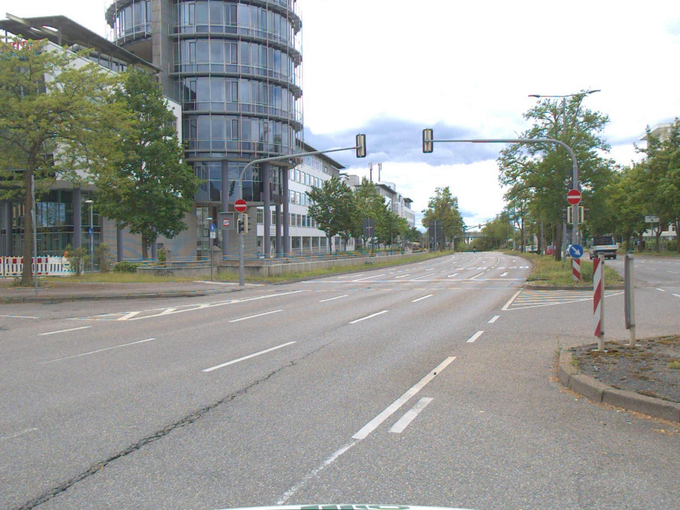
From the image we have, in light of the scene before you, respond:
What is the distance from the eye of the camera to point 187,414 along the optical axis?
22.8 feet

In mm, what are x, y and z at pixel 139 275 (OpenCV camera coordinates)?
(-10088, 968, 34158)

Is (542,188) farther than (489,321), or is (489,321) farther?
(542,188)

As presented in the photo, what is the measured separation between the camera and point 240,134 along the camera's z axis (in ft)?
218

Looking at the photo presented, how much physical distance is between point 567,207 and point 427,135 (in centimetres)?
876

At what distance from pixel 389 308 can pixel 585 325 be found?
5901 millimetres

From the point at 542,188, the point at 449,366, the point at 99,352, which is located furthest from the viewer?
the point at 542,188

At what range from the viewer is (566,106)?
153 feet

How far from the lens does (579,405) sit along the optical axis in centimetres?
700

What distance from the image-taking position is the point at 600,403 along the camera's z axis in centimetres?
695

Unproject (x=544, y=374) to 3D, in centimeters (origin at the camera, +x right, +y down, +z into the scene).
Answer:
(254, 141, 862)

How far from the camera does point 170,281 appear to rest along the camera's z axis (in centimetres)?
3244

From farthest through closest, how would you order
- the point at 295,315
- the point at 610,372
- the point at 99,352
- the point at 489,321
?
the point at 295,315 > the point at 489,321 > the point at 99,352 > the point at 610,372

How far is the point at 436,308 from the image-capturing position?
18262 mm

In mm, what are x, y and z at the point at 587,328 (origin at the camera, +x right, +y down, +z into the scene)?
(4703, 1327, 13201)

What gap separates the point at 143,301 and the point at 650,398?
21.0 meters

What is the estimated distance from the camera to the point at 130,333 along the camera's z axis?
1457cm

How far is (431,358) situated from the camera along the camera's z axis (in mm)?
10014

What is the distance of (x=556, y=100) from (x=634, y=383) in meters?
43.5

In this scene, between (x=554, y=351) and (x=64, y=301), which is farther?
(x=64, y=301)

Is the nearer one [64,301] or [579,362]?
[579,362]

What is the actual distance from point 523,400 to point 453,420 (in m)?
1.10

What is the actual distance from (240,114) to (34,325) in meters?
50.7
